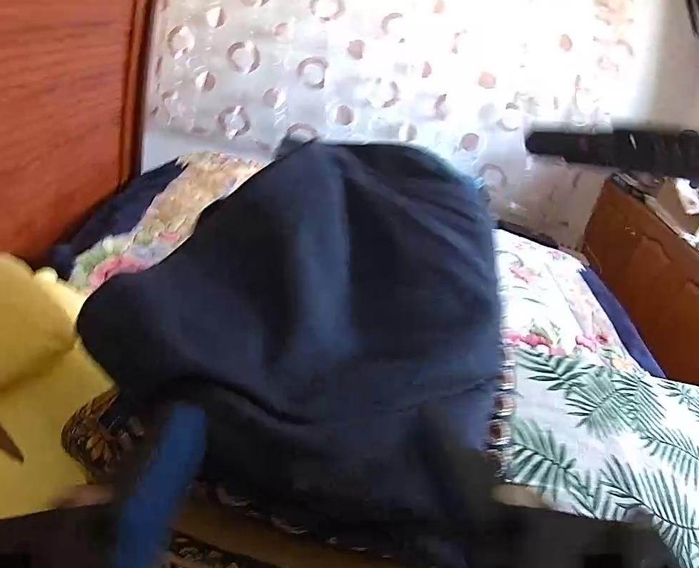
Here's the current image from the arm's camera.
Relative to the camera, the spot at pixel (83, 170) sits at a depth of 80.6 centimetres.
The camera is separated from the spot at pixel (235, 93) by 175.5 centimetres.
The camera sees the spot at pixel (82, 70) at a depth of 67.9 centimetres.
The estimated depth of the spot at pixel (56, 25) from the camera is 53.6 centimetres.
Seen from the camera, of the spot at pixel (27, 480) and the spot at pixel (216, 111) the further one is the spot at pixel (216, 111).
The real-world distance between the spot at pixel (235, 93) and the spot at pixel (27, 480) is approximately 181.8 centimetres.
